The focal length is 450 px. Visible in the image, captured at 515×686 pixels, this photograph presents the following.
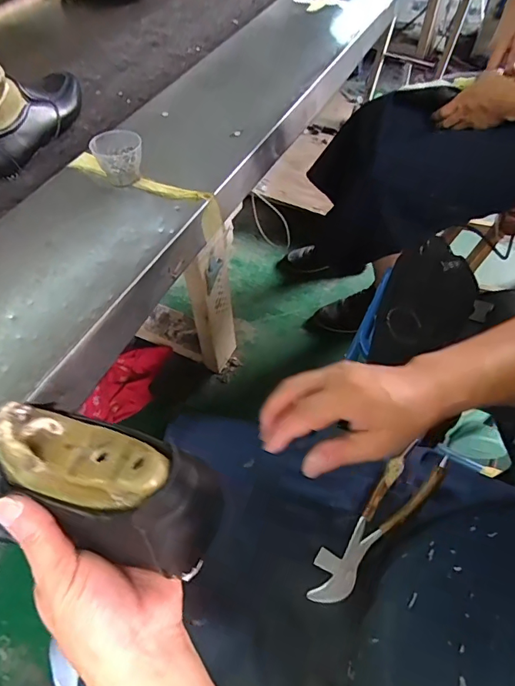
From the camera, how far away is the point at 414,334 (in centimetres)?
69.5

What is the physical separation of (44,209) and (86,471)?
1.452ft

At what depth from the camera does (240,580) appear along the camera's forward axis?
1.599 ft

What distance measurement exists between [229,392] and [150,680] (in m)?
0.976

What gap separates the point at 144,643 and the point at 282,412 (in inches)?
6.79

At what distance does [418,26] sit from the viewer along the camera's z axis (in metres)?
2.297

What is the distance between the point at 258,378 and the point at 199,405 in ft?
0.585

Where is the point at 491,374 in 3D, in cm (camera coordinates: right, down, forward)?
(19.3, 2.6, 37.2)

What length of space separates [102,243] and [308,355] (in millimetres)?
821

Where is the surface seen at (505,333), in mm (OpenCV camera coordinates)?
(219, -9, 396)

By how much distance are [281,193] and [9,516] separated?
1439 millimetres

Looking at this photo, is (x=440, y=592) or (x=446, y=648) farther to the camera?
(x=440, y=592)

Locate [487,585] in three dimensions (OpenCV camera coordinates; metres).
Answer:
(0.153, 0.161, 0.300)

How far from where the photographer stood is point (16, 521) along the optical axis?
265 millimetres

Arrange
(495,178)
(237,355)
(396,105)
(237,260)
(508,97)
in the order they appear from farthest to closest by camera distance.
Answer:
(237,260) > (237,355) > (396,105) > (495,178) > (508,97)

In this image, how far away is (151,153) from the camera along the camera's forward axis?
76.4 cm

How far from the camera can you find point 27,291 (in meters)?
0.506

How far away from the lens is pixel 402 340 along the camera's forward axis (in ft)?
2.241

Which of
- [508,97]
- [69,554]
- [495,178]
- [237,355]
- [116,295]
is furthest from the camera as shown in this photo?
[237,355]

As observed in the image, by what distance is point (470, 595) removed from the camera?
0.301 metres

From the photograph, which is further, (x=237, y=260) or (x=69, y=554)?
(x=237, y=260)

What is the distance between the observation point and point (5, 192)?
0.674 metres

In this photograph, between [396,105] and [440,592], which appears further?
[396,105]
